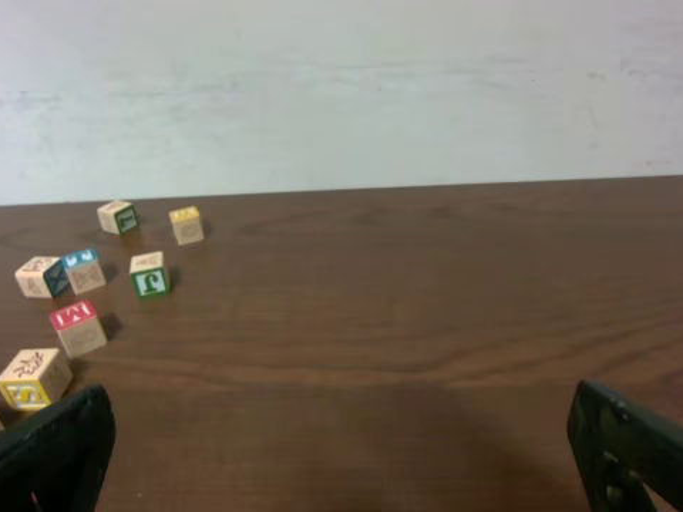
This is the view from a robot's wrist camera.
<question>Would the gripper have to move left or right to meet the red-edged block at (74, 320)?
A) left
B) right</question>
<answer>A)</answer>
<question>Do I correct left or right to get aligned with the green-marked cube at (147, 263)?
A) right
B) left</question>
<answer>B)</answer>
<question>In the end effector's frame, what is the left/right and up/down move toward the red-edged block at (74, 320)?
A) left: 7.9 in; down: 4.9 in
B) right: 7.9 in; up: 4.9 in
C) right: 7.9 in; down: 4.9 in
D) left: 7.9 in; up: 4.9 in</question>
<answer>A)</answer>
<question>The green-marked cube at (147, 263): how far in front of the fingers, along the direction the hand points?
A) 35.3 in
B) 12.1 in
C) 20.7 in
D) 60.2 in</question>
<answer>B)</answer>
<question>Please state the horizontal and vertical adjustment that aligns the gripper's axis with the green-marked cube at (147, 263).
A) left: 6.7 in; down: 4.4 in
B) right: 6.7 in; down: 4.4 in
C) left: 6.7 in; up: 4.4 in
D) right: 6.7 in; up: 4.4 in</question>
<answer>A)</answer>
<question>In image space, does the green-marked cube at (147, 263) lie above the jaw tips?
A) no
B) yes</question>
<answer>B)</answer>
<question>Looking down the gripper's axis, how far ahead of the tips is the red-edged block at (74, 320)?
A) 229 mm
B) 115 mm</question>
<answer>A)</answer>
